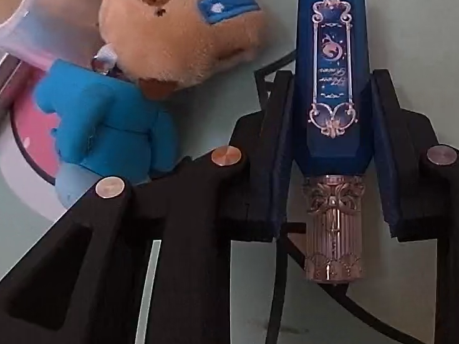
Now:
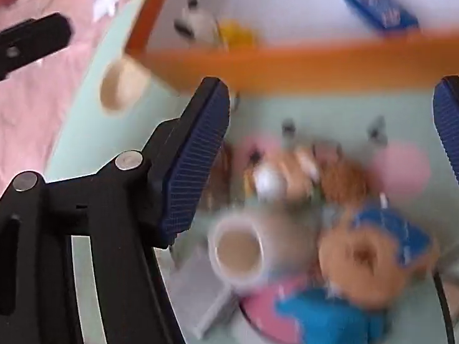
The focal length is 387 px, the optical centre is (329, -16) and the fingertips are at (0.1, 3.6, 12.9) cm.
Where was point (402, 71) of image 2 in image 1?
out of view
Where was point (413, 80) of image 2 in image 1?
out of view
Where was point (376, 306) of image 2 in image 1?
[159, 80]
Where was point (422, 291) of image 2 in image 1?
[238, 101]
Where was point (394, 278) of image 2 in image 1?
[191, 34]
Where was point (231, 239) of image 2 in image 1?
out of view
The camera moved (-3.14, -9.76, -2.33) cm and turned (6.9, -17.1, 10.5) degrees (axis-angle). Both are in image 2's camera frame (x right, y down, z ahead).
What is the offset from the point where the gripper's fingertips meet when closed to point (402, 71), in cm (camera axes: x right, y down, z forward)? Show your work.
Match in image 1: out of view, so can't triangulate
Depth ≈ 20.3 cm
Right of the camera ≈ 3.9 cm
Down from the camera ≈ 4.7 cm
Offset = (right, down, depth) - fingertips = (3.9, 4.7, 20.3) - (0.1, 3.6, 12.9) = (3.8, 1.1, 7.4) cm
If I closed now, would that point be between the fingertips? no
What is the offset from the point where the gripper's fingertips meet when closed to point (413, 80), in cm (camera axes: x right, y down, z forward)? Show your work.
Match in image 1: out of view, so can't triangulate
Depth ≈ 21.1 cm
Right of the camera ≈ 4.8 cm
Down from the camera ≈ 5.4 cm
Offset = (right, down, depth) - fingertips = (4.8, 5.4, 21.1) - (0.1, 3.6, 12.9) = (4.7, 1.8, 8.2) cm
If I closed now, would that point be between the fingertips? no
